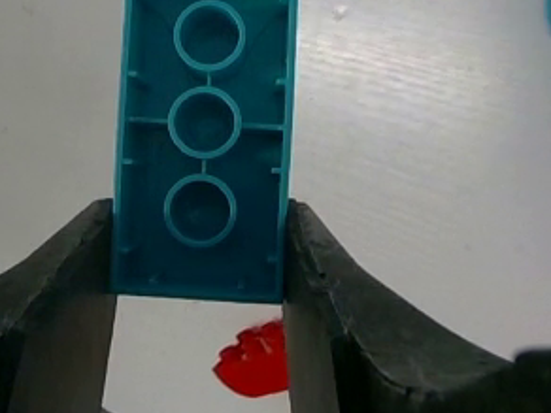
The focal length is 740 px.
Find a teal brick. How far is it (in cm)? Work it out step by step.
Pixel: (206, 129)
Endpoints: (121, 121), (291, 130)
Apparent size = √((291 - 121)² + (130 - 121)²) = 170 px
Actual size ≈ 3.0 cm
Depth = focal length × actual size / apparent size = 740 × 3.0 / 170 = 13.1 cm
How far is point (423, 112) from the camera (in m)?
0.290
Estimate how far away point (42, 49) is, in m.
0.393
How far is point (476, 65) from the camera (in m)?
0.274
